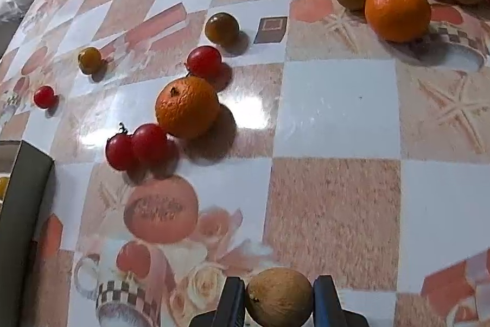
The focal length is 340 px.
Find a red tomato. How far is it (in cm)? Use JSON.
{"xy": [150, 143], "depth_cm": 18.1}
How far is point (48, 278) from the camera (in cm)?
19.8
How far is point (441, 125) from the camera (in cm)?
15.6
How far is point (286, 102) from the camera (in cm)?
18.3
